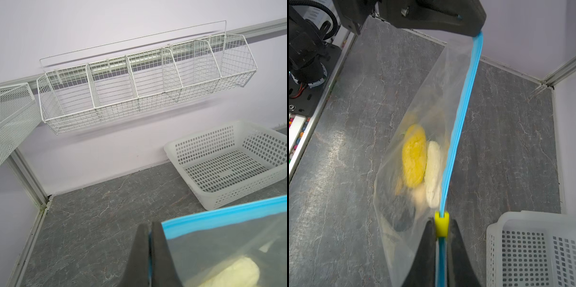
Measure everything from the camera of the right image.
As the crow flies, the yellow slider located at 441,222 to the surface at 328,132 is 39 centimetres.
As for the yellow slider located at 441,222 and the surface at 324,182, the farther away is the surface at 324,182.
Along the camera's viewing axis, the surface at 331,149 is 38 centimetres out.
